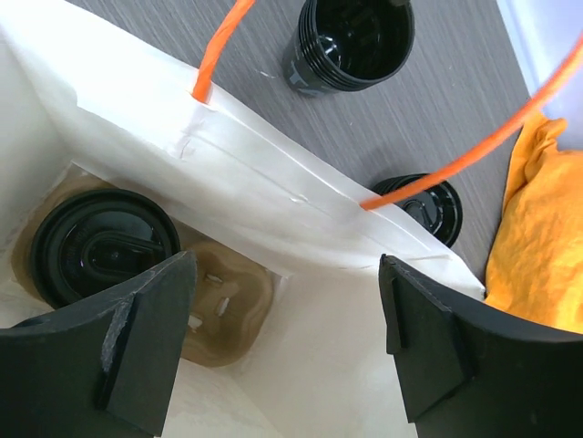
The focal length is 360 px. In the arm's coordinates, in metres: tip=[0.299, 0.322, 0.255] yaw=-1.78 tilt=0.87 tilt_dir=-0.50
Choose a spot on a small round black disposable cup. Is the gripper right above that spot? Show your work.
Small round black disposable cup: pixel (349, 45)
Where the gripper would land: (216, 222)
Offset right in the picture ≈ 0.120 m
Offset up in the picture ≈ 0.175 m
Picture right, in the arm's axes = (cos(yaw), sin(yaw)) = (cos(-1.78), sin(-1.78)) = (-0.208, -0.978)
Picture up, in the arm's axes = (-sin(yaw), cos(yaw)) = (0.978, -0.208)
Move = offset right × picture right + offset up × picture up = 0.120 × (-0.208, -0.978) + 0.175 × (0.978, -0.208) = (0.146, -0.154) m
New position = tip + move = (0.299, 0.322) + (0.146, -0.154) = (0.445, 0.168) m
Length of the move = √(0.146² + (-0.154)²) = 0.212 m
Lined up (within 0.02 m)? 0.212 ≥ 0.02, so no
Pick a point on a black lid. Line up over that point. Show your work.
Black lid: pixel (102, 237)
Where the gripper would land: (216, 222)
Offset right in the picture ≈ -0.087 m
Offset up in the picture ≈ 0.000 m
Picture right, in the arm's axes = (cos(yaw), sin(yaw)) = (cos(-1.78), sin(-1.78)) = (-0.208, -0.978)
Picture up, in the arm's axes = (-sin(yaw), cos(yaw)) = (0.978, -0.208)
Move = offset right × picture right + offset up × picture up = -0.087 × (-0.208, -0.978) + 0.000 × (0.978, -0.208) = (0.018, 0.085) m
New position = tip + move = (0.299, 0.322) + (0.018, 0.085) = (0.317, 0.407) m
Length of the move = √(0.018² + 0.085²) = 0.087 m
Lined up already (within 0.02 m)? 0.087 ≥ 0.02, so no
